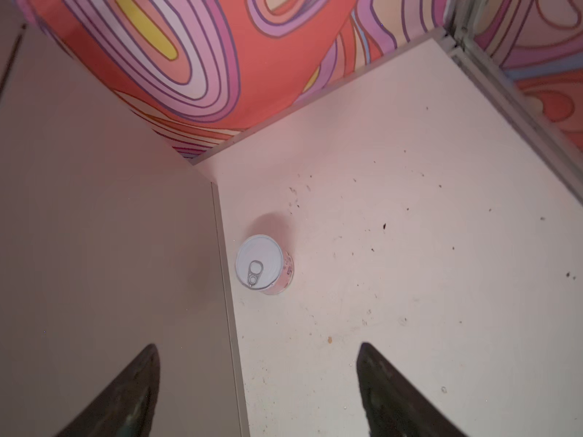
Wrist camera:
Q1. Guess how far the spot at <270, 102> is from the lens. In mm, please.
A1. I'd estimate 504 millimetres.

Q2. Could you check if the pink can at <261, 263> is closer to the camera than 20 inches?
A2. yes

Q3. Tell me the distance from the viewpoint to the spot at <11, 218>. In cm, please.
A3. Depth: 13.7 centimetres.

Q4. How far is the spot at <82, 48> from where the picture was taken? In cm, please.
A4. Maybe 32.7 centimetres.

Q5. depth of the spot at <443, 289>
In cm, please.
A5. Roughly 33.6 centimetres.

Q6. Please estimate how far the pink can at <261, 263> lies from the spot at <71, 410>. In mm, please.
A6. Somewhere around 234 millimetres.

